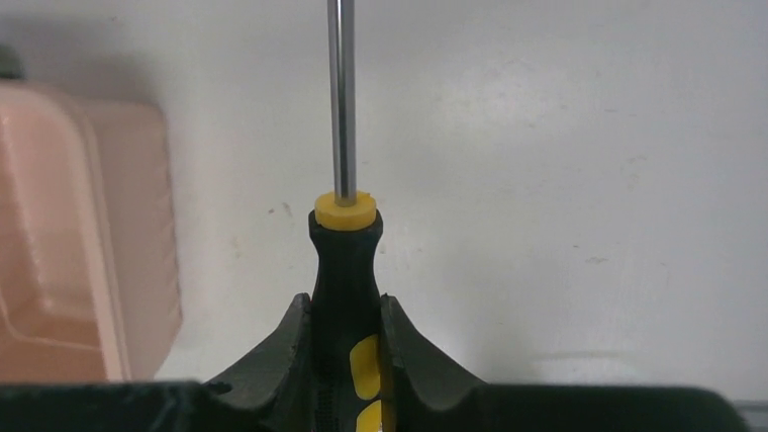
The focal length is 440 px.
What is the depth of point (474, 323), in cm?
44.4
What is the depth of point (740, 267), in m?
0.398
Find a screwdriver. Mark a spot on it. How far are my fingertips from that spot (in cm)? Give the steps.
Where the fingertips would meet: pixel (350, 299), depth: about 14.9 cm
Screwdriver: pixel (346, 223), depth: about 12.2 cm
Forward = object depth - fingertip depth = 12.2 - 14.9 = -2.7 cm
Right of the fingertips: about -0.1 cm
Down from the fingertips: about -2.4 cm
Distance = sqrt(forward^2 + right^2 + down^2) = sqrt((-2.7)^2 + (-0.1)^2 + (-2.4)^2) = 3.6 cm
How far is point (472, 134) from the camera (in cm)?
37.2
